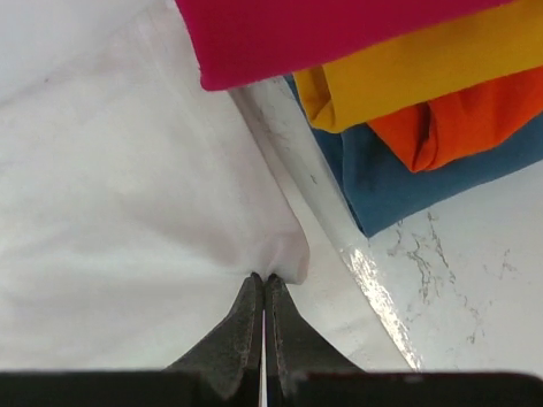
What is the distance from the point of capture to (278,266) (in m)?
0.18

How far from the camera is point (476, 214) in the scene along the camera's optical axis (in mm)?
192

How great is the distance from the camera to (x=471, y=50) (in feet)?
0.40

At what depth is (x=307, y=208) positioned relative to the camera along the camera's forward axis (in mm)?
195

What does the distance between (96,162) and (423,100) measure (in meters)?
0.14

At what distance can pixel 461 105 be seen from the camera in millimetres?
141

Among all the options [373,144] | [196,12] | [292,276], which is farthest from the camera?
[292,276]

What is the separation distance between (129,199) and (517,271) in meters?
0.17

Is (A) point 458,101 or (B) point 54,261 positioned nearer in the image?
(A) point 458,101

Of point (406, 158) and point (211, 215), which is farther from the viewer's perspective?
point (211, 215)

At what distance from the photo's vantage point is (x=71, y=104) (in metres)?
0.20

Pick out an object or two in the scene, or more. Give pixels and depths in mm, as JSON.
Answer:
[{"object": "white cloth", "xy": [78, 214], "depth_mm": 197}]

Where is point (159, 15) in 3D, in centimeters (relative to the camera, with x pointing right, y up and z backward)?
(-4.8, 8.1, -19.7)

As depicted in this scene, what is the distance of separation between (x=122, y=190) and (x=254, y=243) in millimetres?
63

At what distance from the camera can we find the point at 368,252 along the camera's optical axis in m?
0.19

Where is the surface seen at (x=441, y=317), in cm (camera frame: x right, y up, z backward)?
(7.4, -5.0, -19.3)

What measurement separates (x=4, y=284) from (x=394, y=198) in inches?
6.81

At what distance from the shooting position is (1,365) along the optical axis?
20.0 cm
